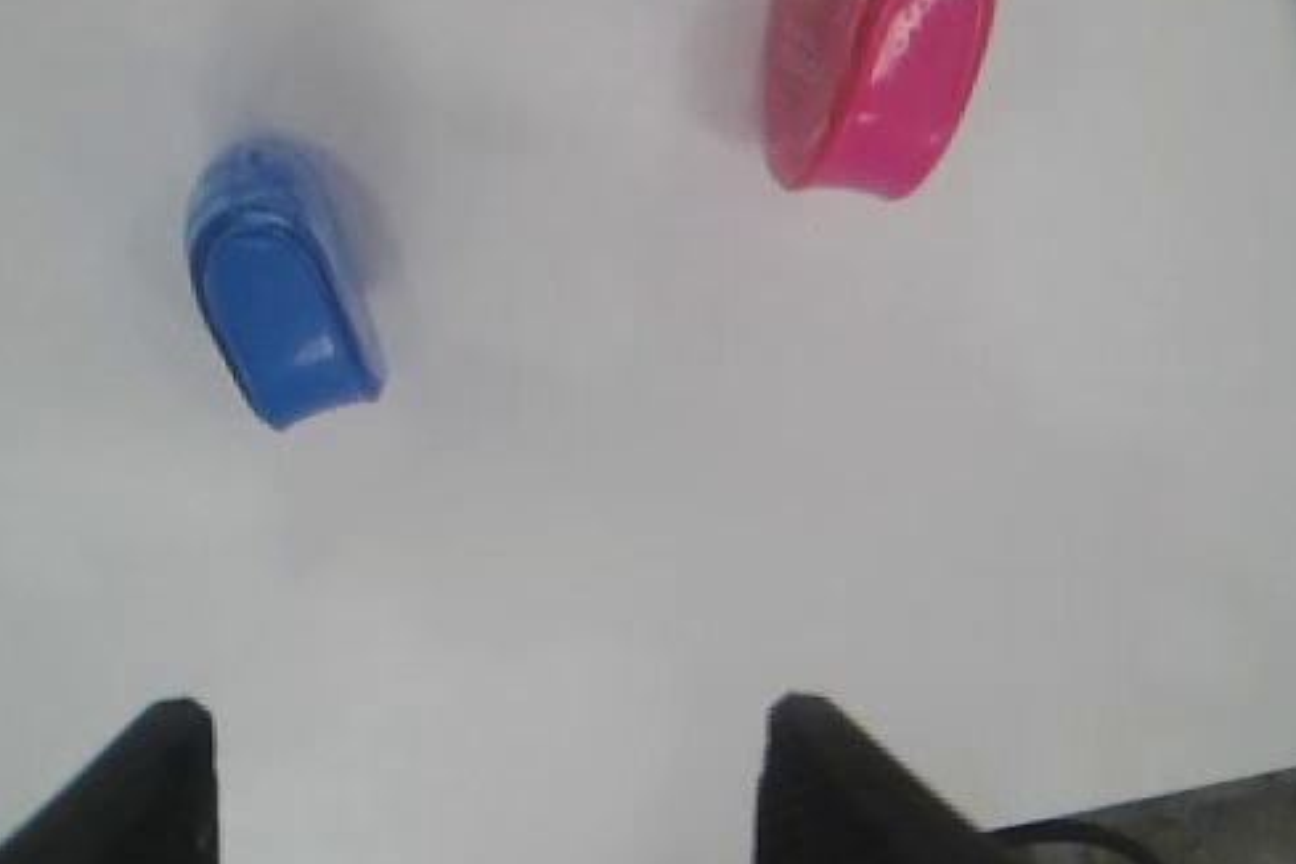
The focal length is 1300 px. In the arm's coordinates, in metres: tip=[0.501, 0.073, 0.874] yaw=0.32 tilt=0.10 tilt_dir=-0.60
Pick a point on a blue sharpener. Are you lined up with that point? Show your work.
Blue sharpener: at (284, 308)
Spot straight below the gripper: (442, 359)
Gap right in the picture ≈ -0.022 m
Gap up in the picture ≈ 0.022 m
Picture right, in the arm's axes = (cos(yaw), sin(yaw)) = (cos(0.32), sin(0.32)) = (0.949, 0.315)
Picture up, in the arm's axes = (-sin(yaw), cos(yaw)) = (-0.315, 0.949)
Move = gap right × picture right + gap up × picture up = -0.022 × (0.949, 0.315) + 0.022 × (-0.315, 0.949) = (-0.028, 0.014) m
Target = tip + move = (0.501, 0.073) + (-0.028, 0.014) = (0.473, 0.087) m
Length of the move = √((-0.028)² + 0.014²) = 0.031 m
Lined up (within 0.02 m)? 0.031 ≥ 0.02, so no
